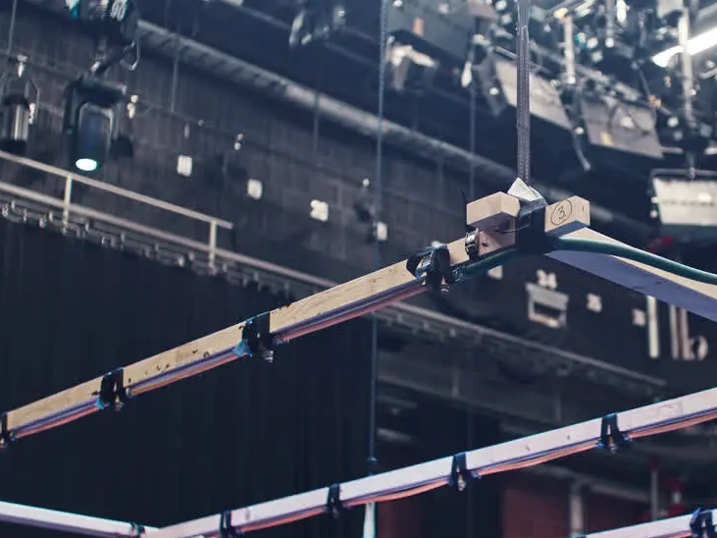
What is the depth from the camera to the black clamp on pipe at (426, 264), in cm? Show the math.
Edge pixels: (405, 266), (451, 266)
Actual span across the line of sight ~ 9.8 cm
Span in pixels = 451 - 405 = 46 px
Focal length ~ 1450 px
Distance = focal length * actual span / span in pixels = 1450 * 9.8 / 46 = 308.9 cm
